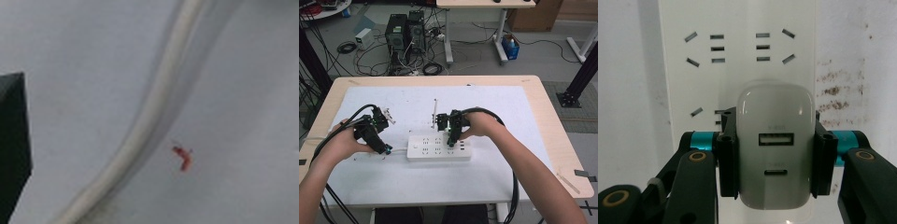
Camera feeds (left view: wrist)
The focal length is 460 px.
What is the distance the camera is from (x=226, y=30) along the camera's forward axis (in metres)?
0.19

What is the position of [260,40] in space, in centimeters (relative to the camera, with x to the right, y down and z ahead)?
(4.6, -3.0, 18.9)

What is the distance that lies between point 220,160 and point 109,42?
0.07 m

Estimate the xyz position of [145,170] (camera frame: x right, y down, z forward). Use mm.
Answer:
(-2, 25, 198)

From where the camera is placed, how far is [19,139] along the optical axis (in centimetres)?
11.5

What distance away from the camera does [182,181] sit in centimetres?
19.7

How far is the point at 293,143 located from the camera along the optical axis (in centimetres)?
19.2

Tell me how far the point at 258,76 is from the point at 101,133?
7.1 cm

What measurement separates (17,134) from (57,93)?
8.7cm

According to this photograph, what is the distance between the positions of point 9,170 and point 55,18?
11.0 cm

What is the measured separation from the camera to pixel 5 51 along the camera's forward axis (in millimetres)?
200

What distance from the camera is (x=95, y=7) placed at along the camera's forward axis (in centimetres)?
19.5

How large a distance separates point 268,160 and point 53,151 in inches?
3.67

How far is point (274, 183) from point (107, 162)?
0.236 feet

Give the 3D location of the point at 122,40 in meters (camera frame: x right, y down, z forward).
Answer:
(-0.012, -0.031, 0.195)

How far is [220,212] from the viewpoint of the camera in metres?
0.20

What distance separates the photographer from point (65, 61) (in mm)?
198

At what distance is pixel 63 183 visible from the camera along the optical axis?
0.20m
